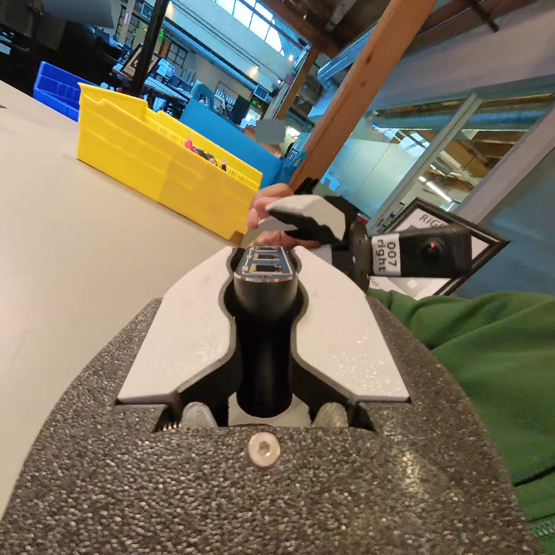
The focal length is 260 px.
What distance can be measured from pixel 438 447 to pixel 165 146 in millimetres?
436

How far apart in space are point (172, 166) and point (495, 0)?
428.4cm

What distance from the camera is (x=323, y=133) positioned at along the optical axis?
5.137 ft

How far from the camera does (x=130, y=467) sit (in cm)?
4.7

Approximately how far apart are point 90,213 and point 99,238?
53 mm

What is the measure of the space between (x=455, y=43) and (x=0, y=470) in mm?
4790

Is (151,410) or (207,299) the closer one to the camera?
(151,410)

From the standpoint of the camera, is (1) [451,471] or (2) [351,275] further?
(2) [351,275]

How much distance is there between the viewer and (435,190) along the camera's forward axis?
11.801 feet

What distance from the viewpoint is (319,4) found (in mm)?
4565

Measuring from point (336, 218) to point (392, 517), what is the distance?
19.2 cm

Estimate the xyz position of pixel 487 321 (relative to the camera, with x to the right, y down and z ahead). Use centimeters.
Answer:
(27.6, 5.7, 36.1)

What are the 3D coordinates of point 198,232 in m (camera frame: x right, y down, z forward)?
(-0.130, -0.075, 0.419)

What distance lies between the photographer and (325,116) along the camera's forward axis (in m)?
1.576

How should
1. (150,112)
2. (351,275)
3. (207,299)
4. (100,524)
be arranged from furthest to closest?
1. (150,112)
2. (351,275)
3. (207,299)
4. (100,524)

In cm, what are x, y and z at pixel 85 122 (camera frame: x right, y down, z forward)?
(-27.5, -22.2, 35.3)

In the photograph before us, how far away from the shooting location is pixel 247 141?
824 millimetres

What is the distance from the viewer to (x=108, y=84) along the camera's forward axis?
7.278 ft

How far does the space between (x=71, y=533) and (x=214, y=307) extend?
0.058 m

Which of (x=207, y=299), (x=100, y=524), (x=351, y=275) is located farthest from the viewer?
(x=351, y=275)

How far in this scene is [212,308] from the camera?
88mm

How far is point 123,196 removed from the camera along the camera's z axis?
1.229ft

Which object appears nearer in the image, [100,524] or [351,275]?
[100,524]
